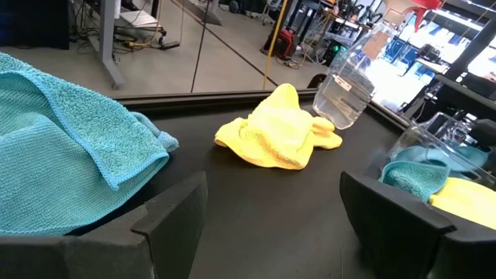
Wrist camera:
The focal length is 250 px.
- forward reach from fingertips to the cloth at pixel (419, 177) (centimeters): 19
- fingertips to the yellow towel at pixel (273, 139) (centimeters): 23
- forward gap from fingertips along the tool axis to the blue towel at pixel (85, 149) (centimeters): 9
- the blue towel at pixel (85, 149) left/right of gripper: left
